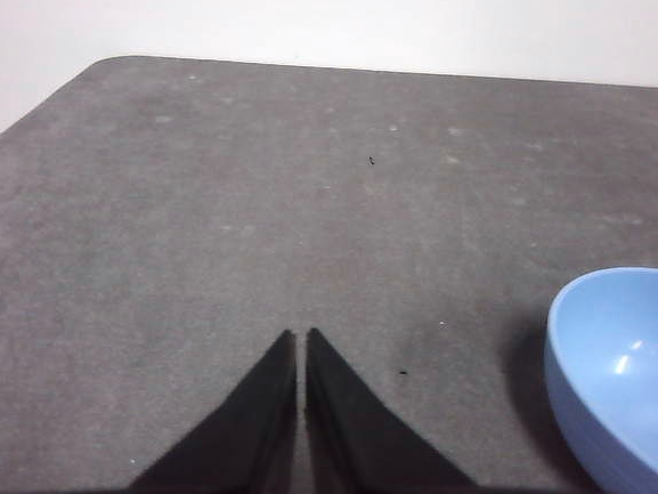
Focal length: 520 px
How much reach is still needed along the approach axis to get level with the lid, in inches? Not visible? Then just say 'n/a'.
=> n/a
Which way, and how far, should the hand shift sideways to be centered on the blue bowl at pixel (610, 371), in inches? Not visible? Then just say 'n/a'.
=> 6.2 inches right.
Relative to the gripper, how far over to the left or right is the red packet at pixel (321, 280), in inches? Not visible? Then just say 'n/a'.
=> n/a
